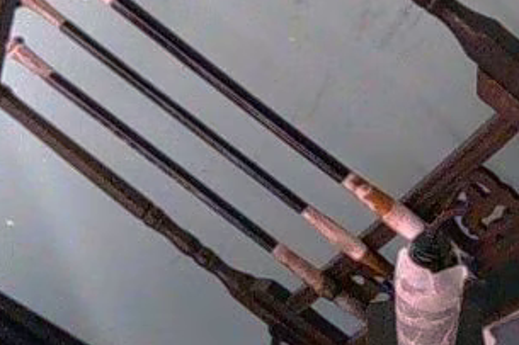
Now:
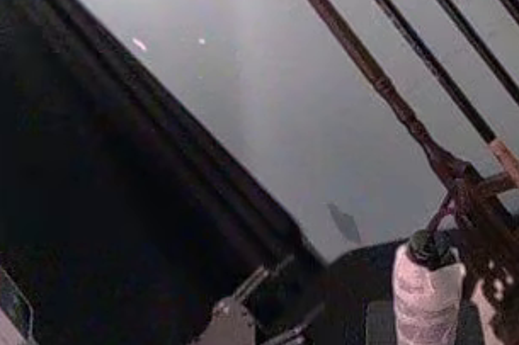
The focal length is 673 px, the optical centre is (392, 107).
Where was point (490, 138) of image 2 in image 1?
[272, 246]
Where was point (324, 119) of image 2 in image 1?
[159, 274]
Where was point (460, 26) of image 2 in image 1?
[193, 129]
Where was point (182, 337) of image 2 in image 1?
out of view
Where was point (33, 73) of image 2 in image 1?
out of view
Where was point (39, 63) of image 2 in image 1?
out of view
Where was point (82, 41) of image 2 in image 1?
out of view
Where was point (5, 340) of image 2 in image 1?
out of view
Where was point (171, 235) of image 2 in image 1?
out of view
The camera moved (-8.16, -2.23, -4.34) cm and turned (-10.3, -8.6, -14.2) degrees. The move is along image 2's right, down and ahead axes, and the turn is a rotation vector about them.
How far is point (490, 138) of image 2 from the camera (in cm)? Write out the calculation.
In image 1: (272, 246)
Lens distortion: small
Corrected for the turn = (272, 246) rotated by (10.3, 8.6, 14.2) degrees = (360, 103)
Parallax in x = 360 - 490 = -130 px
Pixels from centre = 360 - 392 = -32 px
Depth = (focal length × move right - pixels from centre × move ahead) / parallax = (673 × (-8.16) - (-32) × (-4.34)) / (-130) = (-5491.68 - 138.88) / (-130) = -5630.56 / (-130) = 43.3 cm
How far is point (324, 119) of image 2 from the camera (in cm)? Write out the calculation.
In image 1: (159, 274)
Lens distortion: small
Corrected for the turn = (159, 274) rotated by (10.3, 8.6, 14.2) degrees = (253, 101)
Parallax in x = 253 - 324 = -71 px
Pixels from centre = 253 - 392 = -139 px
Depth = (focal length × move right - pixels from centre × move ahead) / parallax = (673 × (-8.16) - (-139) × (-4.34)) / (-71) = (-5491.68 - 603.26) / (-71) = -6094.94 / (-71) = 85.8 cm
